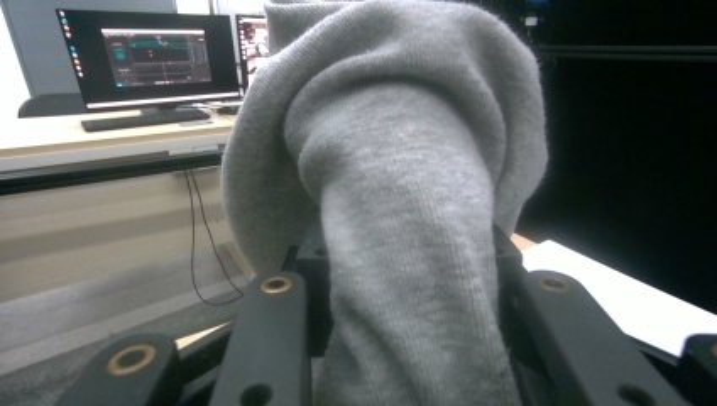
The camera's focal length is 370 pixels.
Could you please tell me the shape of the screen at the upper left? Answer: Roughly rectangular
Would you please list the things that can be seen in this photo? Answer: In view are a grey piece of fabric, dark gripper jaws, two monitors, a keyboard, a desk, some cables and a white surface.
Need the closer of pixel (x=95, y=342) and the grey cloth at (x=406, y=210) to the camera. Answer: The grey cloth at (x=406, y=210).
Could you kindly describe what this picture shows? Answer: A bunched-up grey fabric item is held up between the dark jaws of a gripper, with a desk carrying monitors and a keyboard in the background.
